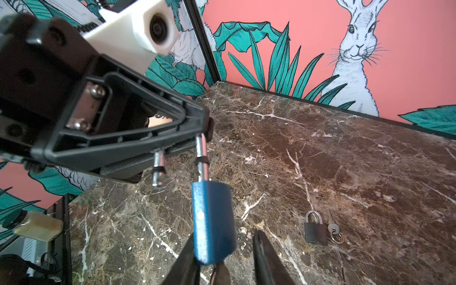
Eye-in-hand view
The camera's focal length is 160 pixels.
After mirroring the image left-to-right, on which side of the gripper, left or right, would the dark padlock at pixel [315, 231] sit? left
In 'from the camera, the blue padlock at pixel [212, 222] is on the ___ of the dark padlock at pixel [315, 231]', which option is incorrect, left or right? right
